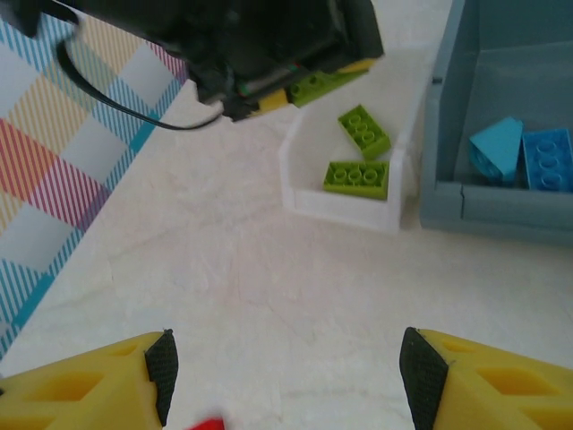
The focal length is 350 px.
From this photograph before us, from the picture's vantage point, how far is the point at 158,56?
67.1 cm

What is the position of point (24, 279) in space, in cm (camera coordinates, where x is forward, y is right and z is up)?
(55.3, -40.9, -10.0)

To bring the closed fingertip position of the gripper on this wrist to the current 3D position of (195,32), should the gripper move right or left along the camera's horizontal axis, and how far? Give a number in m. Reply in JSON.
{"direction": "left", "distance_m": 0.040}

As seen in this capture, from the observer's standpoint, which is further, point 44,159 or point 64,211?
point 64,211

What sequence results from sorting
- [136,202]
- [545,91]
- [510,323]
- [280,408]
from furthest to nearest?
[136,202], [545,91], [280,408], [510,323]

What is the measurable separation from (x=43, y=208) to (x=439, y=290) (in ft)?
1.903

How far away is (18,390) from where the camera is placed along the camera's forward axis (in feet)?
0.205

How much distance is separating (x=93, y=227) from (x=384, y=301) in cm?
46.3

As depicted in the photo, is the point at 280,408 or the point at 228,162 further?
the point at 228,162

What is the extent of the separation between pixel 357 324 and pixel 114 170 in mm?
532

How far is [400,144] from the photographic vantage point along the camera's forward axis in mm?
287

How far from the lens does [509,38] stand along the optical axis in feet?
1.204

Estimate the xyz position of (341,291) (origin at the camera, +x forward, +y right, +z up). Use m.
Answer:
(0.332, 0.056, -0.071)

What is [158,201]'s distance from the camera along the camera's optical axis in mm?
514

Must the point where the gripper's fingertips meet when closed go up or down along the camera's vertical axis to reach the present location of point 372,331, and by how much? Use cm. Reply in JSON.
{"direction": "down", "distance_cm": 6.4}

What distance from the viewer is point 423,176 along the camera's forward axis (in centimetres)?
27.2

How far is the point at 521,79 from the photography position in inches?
13.89

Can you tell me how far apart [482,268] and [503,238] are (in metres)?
0.035

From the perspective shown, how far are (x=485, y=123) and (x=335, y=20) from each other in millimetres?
251

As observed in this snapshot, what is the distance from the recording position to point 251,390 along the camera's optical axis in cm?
32.3

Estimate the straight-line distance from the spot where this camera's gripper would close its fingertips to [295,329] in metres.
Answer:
0.251

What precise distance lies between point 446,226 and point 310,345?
0.157 meters

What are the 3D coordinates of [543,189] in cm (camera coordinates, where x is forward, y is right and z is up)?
(27.5, 20.6, 2.1)

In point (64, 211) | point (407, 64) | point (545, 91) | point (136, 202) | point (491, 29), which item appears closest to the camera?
point (545, 91)

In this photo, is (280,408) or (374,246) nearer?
(280,408)

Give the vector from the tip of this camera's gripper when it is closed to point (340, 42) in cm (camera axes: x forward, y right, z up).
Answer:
(8.6, 2.8, 12.4)

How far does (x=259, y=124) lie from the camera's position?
499 mm
